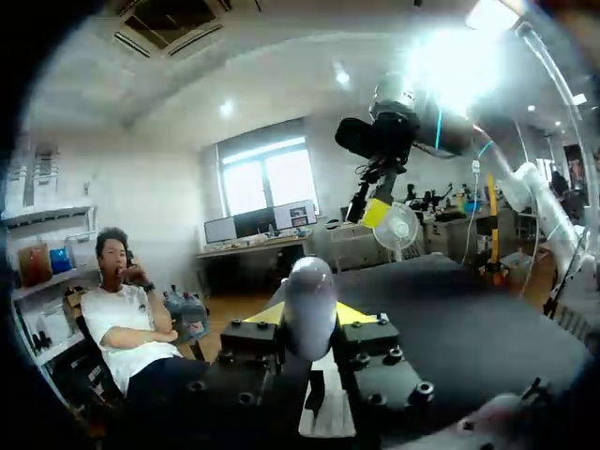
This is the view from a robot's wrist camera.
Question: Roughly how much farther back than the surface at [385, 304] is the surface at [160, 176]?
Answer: 5.3 feet

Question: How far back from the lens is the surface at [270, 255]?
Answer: 10.0 feet

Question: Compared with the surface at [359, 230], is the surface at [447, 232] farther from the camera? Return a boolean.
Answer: false

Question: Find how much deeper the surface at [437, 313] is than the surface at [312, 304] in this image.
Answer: 0.9 feet

